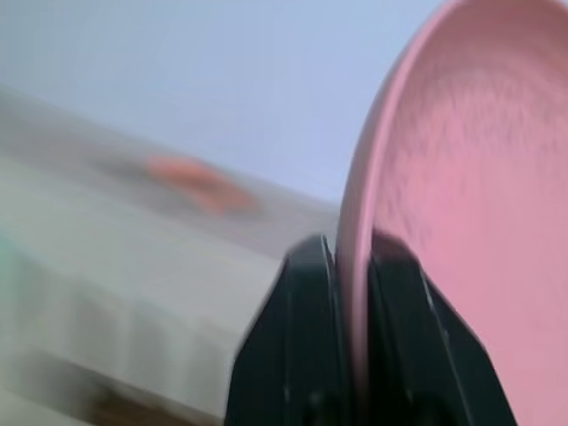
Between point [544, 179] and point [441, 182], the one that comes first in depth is point [441, 182].
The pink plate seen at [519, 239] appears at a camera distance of 5.7 inches.
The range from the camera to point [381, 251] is 3.0 inches.
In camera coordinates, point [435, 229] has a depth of 4.8 inches.
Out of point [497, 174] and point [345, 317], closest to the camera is point [345, 317].
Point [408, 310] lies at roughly 2.6 inches from the camera.
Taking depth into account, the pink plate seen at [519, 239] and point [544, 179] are 1.1 inches apart.
